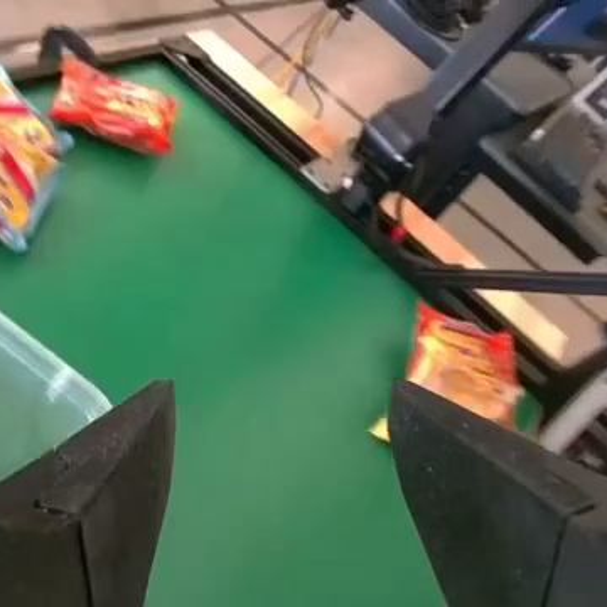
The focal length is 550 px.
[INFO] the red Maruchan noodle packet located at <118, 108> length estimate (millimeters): 134
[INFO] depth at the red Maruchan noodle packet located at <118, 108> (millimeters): 637
